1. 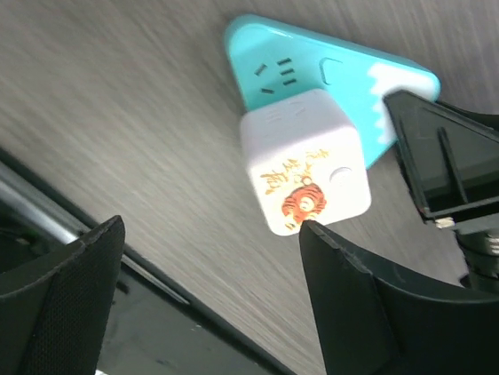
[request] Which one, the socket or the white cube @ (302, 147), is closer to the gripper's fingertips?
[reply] the white cube
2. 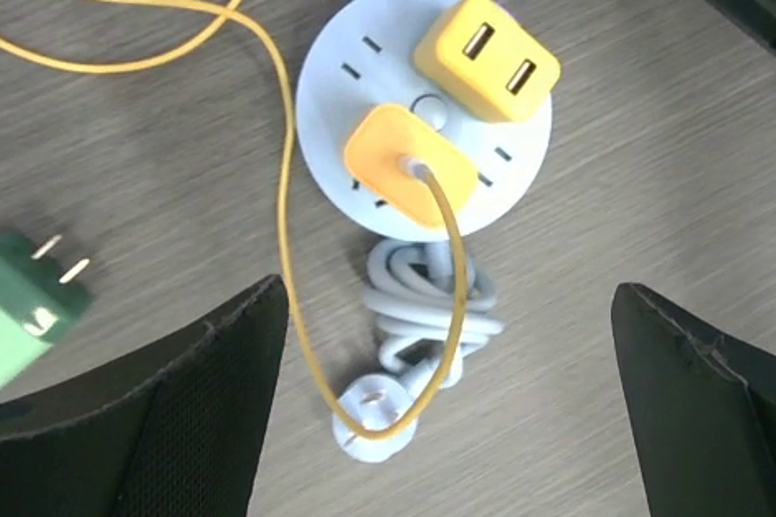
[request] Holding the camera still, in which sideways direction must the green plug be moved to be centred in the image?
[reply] right
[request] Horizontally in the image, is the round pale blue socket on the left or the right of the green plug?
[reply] right
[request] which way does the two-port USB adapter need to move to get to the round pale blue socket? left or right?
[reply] left
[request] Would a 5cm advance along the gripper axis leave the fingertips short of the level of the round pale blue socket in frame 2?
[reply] yes
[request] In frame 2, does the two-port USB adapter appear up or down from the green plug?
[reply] up
